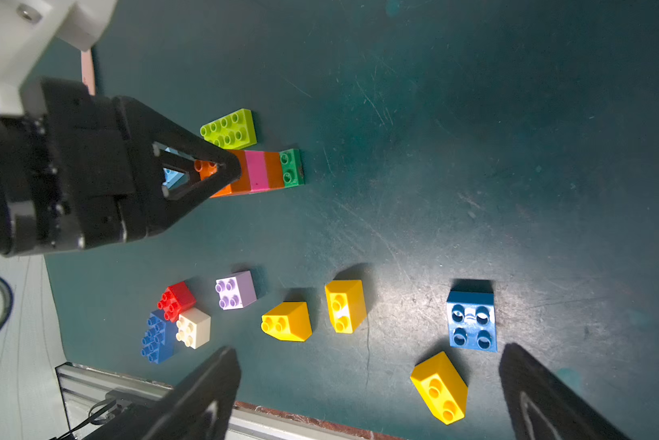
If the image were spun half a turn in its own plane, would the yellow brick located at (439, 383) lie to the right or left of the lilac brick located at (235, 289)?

left

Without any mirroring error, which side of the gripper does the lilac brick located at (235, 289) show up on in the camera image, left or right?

left

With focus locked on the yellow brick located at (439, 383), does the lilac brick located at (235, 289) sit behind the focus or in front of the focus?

behind the focus

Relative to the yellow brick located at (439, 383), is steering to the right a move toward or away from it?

toward

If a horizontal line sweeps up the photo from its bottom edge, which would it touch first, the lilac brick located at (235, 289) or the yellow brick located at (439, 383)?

the yellow brick

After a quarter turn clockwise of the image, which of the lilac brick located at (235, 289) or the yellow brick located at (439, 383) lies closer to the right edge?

the lilac brick

